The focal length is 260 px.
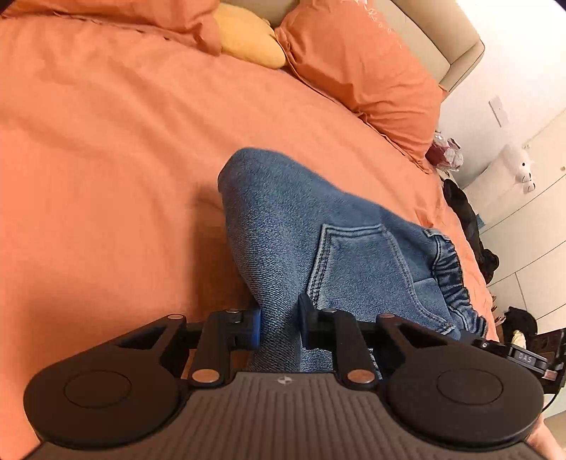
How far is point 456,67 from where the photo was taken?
32.59 inches

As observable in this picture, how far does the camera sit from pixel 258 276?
13.3cm

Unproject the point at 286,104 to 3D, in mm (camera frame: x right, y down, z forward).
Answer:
(3, -245, 455)

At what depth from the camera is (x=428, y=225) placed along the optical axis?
549 mm

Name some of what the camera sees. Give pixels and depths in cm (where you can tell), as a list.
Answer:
- yellow cushion [247,39]: 46.0 cm
- pants [318,241]
- patch pocket [358,262]
- bed [106,158]: 20.2 cm

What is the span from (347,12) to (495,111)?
1.41 metres

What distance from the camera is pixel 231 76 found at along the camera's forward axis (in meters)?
0.41

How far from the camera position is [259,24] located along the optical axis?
1.627ft

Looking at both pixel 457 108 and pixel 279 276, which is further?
pixel 457 108

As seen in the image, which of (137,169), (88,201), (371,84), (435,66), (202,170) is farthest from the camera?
(435,66)

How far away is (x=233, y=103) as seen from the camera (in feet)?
1.18

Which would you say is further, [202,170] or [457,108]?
[457,108]

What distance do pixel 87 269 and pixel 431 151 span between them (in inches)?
43.63

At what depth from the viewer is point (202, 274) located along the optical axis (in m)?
0.20

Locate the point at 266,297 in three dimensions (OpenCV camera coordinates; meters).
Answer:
(-0.009, 0.030, 0.128)

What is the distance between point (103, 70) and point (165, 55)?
125mm

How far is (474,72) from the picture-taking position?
3.041 feet

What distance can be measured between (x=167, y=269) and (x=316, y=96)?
0.55 m
